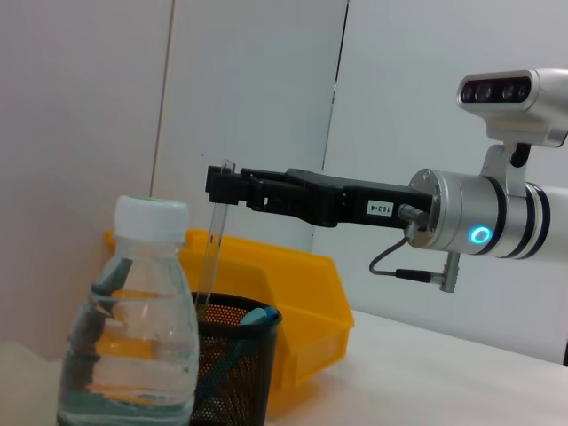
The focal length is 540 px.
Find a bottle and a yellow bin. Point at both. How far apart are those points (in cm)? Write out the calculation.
Bottle: pixel (129, 374), depth ≈ 22.7 cm
Yellow bin: pixel (296, 281), depth ≈ 56.7 cm
Gap in the image plane ≈ 8.2 cm
Depth gap = 56.7 - 22.7 = 34.0 cm
Distance = sqrt(gap in the image plane^2 + depth gap^2) = sqrt(8.2^2 + 34.0^2) = 35.0 cm
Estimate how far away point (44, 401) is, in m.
0.342
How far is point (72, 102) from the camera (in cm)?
47.0
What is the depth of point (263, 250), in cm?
58.7
